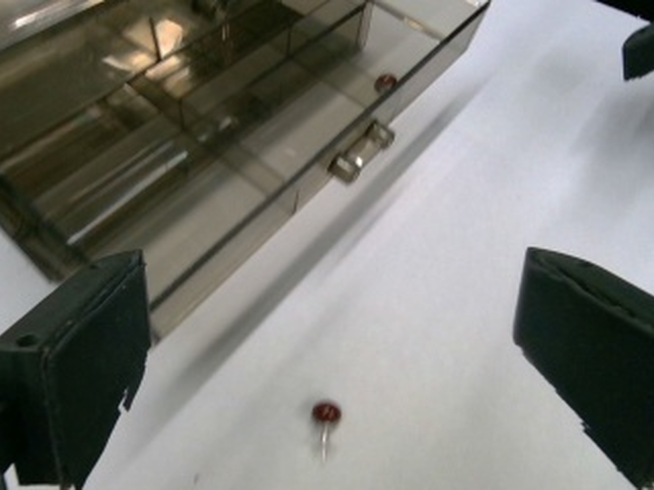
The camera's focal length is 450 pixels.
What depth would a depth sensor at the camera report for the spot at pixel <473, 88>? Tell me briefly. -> Looks like 288 millimeters.
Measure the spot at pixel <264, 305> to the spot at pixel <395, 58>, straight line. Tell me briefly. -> 193 millimeters or so.
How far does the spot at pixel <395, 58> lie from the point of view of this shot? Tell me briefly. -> Its depth is about 296 millimeters.
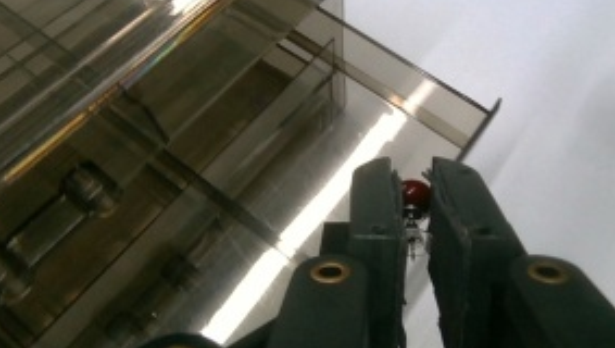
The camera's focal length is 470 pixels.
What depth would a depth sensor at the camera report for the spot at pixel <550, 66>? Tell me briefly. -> Looks like 231 millimeters.
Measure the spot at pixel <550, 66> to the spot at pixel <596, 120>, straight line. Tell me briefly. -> 37 millimeters or so.
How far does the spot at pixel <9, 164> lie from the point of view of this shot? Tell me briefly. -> Its depth is about 103 millimeters.
